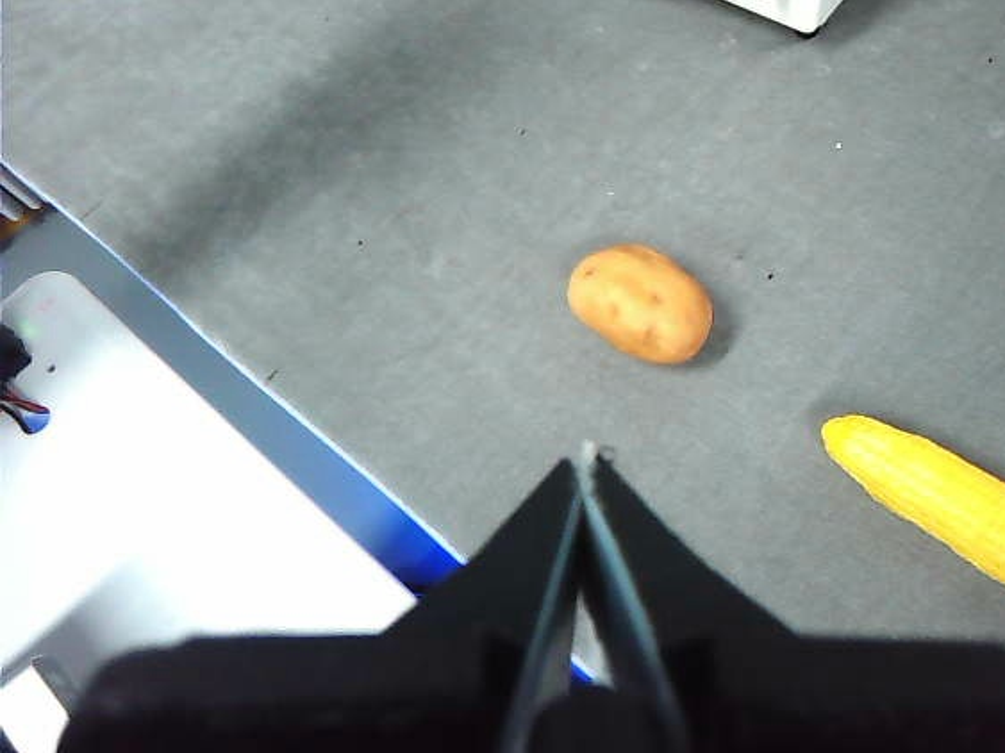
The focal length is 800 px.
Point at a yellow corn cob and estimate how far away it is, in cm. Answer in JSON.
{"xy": [996, 525], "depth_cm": 39.3}
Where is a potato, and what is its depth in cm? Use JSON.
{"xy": [629, 289], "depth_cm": 46.4}
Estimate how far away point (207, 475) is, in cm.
49.2
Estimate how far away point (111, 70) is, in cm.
67.3
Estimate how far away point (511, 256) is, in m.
0.546
